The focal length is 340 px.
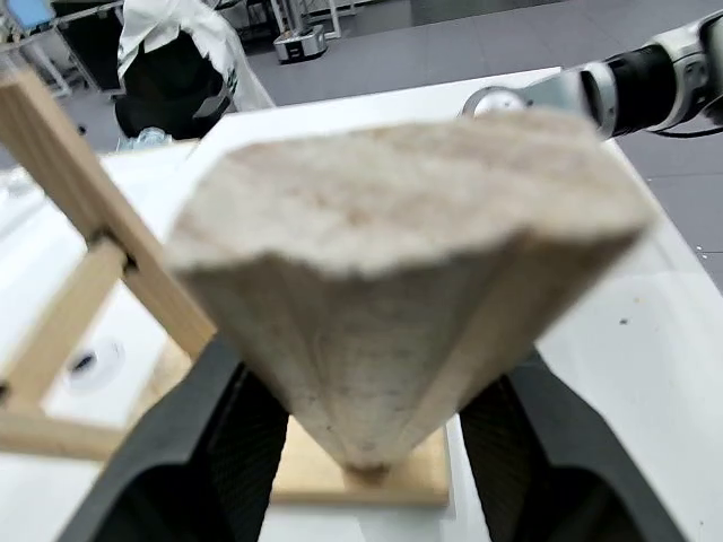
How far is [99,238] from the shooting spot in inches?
7.37

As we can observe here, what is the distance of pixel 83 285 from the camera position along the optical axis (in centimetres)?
17.5

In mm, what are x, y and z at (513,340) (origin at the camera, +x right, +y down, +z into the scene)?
(21, 7, 49)

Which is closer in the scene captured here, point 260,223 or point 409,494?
point 260,223

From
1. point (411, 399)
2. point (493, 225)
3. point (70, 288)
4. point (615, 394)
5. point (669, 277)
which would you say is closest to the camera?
point (493, 225)

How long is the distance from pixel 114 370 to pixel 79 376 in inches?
1.31

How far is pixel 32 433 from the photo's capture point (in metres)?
0.145

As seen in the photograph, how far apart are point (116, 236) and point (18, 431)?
4.05 inches

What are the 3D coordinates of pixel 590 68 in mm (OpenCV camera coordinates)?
(160, -164, 246)

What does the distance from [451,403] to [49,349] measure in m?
0.188

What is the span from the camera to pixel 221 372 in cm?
6.1

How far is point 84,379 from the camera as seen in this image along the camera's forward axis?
0.304 metres

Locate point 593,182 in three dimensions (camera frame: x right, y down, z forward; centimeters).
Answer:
(2.5, -1.3, 3.8)

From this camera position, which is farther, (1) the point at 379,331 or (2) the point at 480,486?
(2) the point at 480,486

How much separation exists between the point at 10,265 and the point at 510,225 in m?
0.647

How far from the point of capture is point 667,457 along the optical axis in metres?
0.203

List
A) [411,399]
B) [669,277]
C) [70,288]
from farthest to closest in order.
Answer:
[669,277]
[70,288]
[411,399]

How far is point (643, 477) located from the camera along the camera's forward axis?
0.049 meters

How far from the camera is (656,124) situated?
26.7 centimetres

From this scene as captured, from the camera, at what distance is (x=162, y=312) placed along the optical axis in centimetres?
22.9

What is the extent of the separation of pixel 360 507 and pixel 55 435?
0.161 meters

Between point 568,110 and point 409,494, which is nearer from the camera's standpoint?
point 409,494

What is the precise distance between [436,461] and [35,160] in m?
0.258
